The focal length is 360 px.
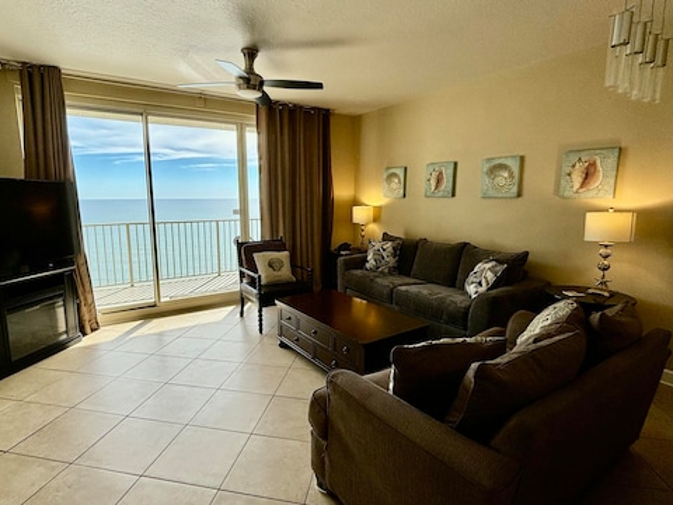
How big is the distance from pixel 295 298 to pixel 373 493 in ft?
7.27

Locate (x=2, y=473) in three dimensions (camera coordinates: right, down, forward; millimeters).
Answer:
(-1711, 1128, 1758)

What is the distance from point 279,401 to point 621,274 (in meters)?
2.85

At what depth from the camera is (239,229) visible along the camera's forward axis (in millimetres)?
4916

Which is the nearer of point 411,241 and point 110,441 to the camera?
point 110,441

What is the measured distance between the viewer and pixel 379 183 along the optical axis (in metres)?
5.30

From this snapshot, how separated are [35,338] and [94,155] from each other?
2170mm

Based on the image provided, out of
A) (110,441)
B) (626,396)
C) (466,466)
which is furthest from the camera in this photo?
(110,441)

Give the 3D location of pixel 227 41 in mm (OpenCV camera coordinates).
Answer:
(-865, -1666, 2829)

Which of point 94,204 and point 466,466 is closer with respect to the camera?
point 466,466

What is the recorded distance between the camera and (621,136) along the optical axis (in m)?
2.99

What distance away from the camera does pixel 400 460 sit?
47.6 inches

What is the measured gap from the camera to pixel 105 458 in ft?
6.21

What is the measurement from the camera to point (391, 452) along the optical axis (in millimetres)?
1234

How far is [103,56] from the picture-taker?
3054 millimetres

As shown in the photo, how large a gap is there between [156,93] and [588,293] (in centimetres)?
455

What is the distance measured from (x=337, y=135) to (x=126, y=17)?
10.9 feet

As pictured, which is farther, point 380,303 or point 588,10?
point 380,303

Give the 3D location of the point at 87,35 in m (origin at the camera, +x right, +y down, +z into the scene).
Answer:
(-1.89, -1.65, 2.65)

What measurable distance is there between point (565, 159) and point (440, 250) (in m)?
1.39

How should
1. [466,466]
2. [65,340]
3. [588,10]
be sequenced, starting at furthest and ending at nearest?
[65,340], [588,10], [466,466]

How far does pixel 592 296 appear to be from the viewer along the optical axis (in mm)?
2767

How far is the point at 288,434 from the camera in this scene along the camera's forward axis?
215 centimetres
